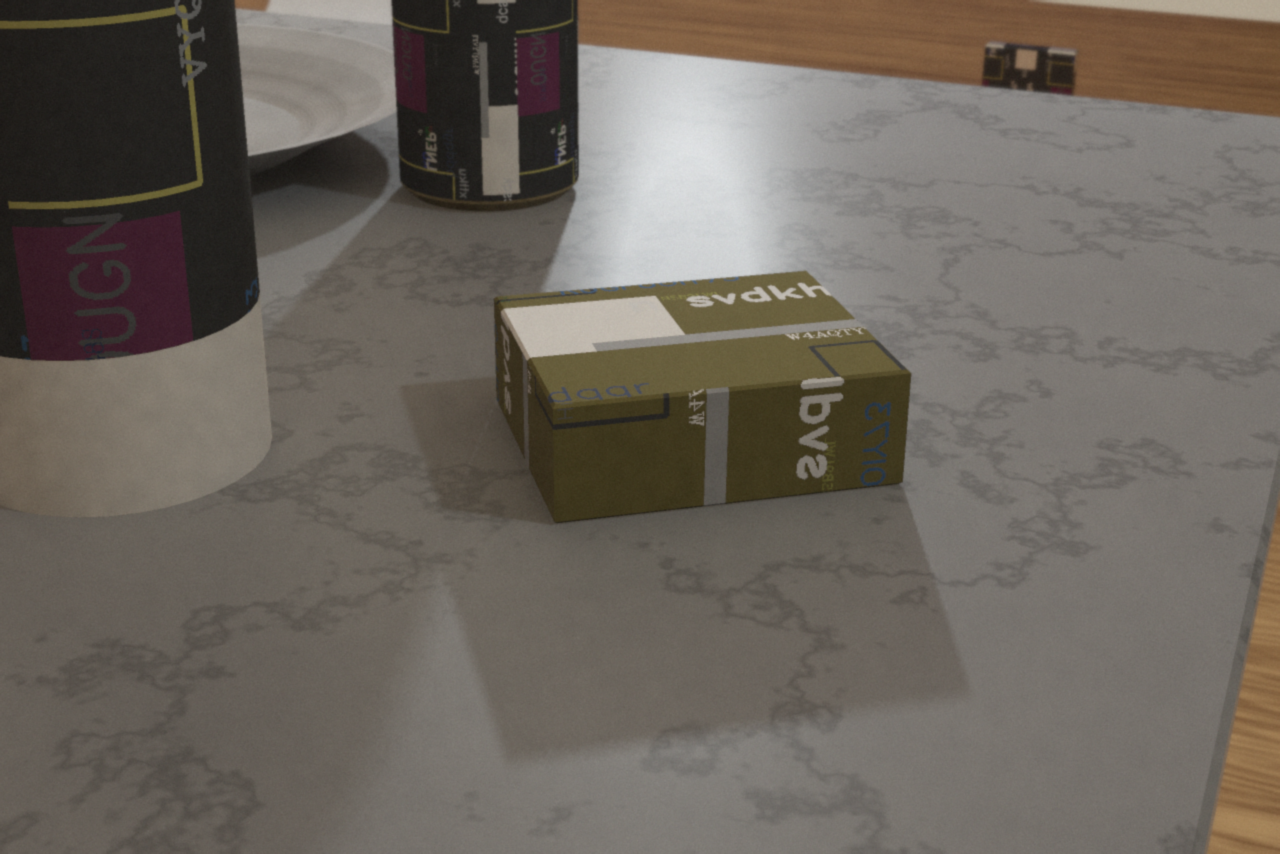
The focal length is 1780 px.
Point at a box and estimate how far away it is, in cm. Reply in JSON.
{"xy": [696, 394], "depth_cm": 41.5}
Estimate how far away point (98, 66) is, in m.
0.38
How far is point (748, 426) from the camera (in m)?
0.42
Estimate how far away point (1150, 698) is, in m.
0.35
